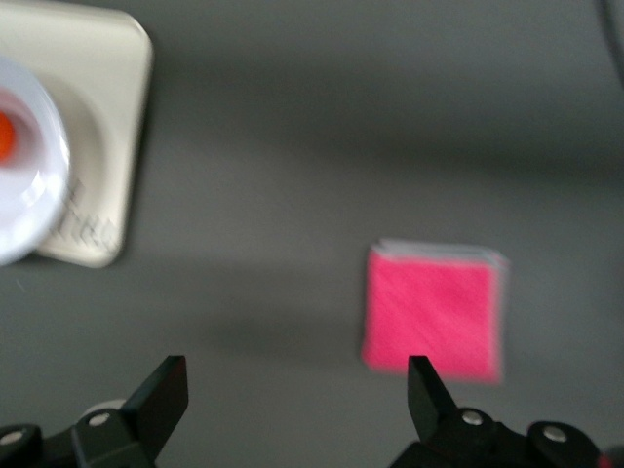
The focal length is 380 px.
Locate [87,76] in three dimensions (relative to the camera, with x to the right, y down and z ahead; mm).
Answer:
(-252, -176, 413)

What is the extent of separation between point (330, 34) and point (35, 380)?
20.15 inches

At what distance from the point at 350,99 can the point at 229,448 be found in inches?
15.41

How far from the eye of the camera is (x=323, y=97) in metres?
0.378

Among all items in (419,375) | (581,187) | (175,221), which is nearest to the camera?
(419,375)

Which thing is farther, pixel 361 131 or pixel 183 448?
pixel 183 448

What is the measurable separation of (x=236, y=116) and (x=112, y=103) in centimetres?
14.2

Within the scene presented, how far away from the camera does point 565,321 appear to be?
0.354m

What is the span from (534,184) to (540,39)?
0.441 feet

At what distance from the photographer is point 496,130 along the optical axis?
0.355m

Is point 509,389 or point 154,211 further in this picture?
point 154,211

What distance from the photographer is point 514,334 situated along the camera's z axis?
14.21 inches

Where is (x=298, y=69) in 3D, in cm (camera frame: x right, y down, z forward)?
(-1.6, -16.8, 38.0)

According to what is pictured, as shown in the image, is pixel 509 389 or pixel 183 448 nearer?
pixel 509 389

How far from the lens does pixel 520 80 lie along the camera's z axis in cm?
35.1

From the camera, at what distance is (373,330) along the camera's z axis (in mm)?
364

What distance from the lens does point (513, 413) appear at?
0.365 meters

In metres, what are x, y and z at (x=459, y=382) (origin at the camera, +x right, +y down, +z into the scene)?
(0.143, 0.145, 0.370)

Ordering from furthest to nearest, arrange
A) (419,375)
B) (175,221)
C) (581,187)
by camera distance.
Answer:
(175,221) > (581,187) > (419,375)

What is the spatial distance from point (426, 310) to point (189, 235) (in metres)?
0.254

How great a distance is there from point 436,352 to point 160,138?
35.7cm

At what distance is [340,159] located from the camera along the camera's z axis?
37.8 centimetres

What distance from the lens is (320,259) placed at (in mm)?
385
